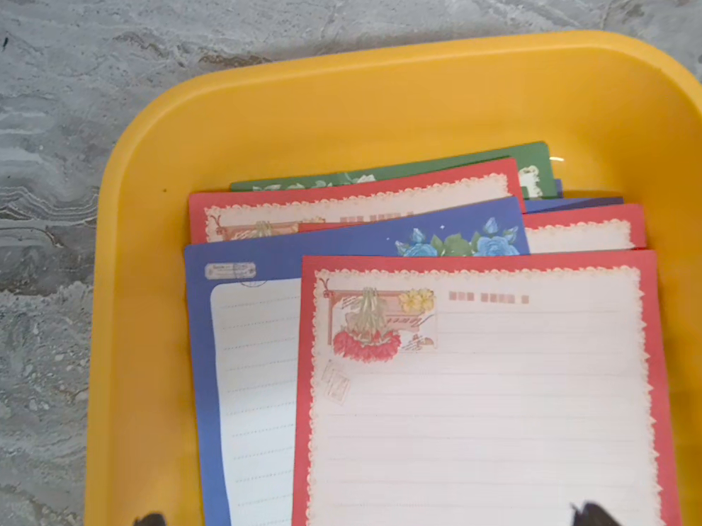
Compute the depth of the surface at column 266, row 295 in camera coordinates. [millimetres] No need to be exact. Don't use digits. two hundred thirty-four millimetres
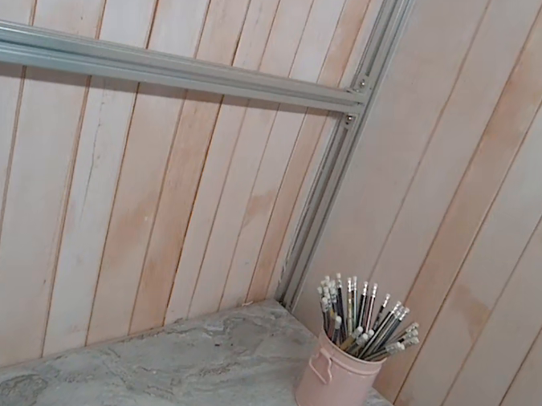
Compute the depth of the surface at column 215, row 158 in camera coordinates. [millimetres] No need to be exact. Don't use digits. seven hundred fifty-five millimetres
